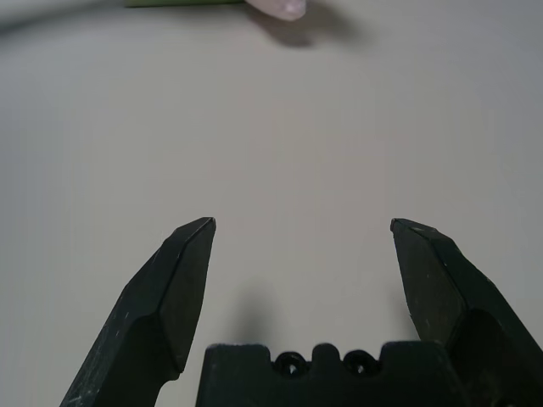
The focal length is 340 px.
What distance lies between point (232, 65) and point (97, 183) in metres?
0.164

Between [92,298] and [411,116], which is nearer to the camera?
[92,298]

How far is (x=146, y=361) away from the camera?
77 millimetres

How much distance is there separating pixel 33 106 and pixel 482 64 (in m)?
0.404

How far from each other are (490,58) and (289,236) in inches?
12.38

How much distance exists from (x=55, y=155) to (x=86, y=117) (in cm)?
4.3

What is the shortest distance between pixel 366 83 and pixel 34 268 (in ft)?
0.906

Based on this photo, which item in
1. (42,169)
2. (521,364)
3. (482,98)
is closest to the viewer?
(521,364)

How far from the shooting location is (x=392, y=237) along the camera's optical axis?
0.184 meters

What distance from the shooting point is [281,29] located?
35.7 centimetres

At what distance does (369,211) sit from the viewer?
0.643 feet

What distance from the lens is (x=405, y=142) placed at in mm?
240

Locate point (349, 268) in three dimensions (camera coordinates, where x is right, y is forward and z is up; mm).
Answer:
(43, 171, -34)

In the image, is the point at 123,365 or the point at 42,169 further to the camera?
the point at 42,169

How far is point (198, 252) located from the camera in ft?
0.349

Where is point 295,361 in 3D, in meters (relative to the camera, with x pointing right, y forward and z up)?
(0.005, 0.062, -0.030)

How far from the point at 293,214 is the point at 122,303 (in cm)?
12.4

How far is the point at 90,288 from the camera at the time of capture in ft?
0.511

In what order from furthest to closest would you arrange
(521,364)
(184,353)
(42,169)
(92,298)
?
1. (42,169)
2. (92,298)
3. (184,353)
4. (521,364)

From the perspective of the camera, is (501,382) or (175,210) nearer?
(501,382)

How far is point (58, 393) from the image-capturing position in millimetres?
127

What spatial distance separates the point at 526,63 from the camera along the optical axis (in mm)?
334

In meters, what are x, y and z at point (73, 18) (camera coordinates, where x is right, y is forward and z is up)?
(-0.206, 0.352, 0.197)
